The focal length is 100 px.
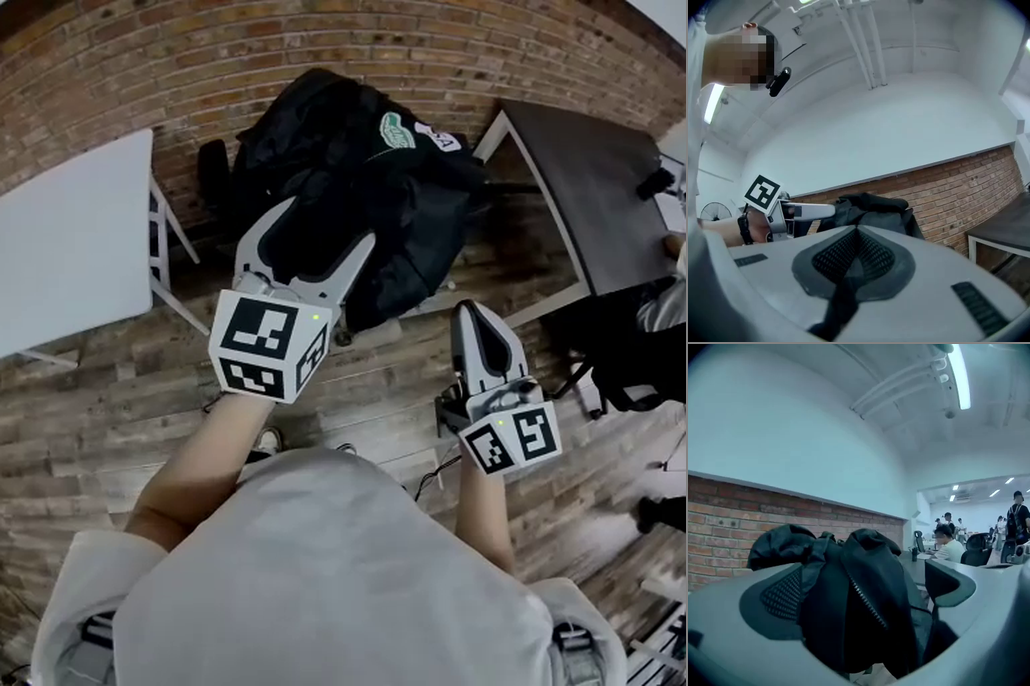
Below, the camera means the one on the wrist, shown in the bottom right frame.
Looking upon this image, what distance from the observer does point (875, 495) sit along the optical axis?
47.49 inches

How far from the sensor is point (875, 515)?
134.7 cm

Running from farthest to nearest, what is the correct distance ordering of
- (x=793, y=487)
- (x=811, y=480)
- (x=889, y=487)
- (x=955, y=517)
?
(x=955, y=517)
(x=889, y=487)
(x=811, y=480)
(x=793, y=487)

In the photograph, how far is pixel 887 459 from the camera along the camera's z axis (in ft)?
5.064

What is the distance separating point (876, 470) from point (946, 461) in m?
1.862

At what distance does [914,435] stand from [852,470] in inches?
71.42

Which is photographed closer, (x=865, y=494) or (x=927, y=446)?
(x=865, y=494)

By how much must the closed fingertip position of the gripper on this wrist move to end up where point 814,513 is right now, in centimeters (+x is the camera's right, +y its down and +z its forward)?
(-36.3, -6.6, 65.3)

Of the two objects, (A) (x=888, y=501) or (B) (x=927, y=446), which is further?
(B) (x=927, y=446)

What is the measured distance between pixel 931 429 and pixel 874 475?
1777 millimetres

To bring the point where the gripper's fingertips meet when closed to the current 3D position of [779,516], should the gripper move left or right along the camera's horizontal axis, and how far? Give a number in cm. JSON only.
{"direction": "left", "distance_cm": 53.9}

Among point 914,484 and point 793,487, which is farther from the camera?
point 914,484

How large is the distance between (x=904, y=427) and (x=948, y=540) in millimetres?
2055

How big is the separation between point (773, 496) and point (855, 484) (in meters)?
0.690

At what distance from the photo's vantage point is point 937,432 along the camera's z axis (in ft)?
4.644

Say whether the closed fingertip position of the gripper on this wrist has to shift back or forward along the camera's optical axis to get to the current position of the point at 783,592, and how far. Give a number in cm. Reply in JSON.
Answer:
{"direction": "back", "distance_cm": 6.7}

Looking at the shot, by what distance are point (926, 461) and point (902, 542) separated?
77.33 inches

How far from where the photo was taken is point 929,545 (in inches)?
96.60

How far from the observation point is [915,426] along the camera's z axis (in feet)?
4.618

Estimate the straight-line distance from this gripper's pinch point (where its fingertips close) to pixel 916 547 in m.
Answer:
1.427

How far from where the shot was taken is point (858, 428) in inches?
41.01

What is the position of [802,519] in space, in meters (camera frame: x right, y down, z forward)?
(-0.412, 0.032, 0.691)

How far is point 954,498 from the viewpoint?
13.191 feet

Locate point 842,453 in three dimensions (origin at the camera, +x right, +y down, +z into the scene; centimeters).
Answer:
(-15.9, -57.9, 85.8)

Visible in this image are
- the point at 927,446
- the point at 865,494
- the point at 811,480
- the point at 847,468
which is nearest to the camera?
the point at 811,480

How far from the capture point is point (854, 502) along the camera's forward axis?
3.109 feet

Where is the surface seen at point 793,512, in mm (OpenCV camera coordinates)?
(-457, -16, 648)
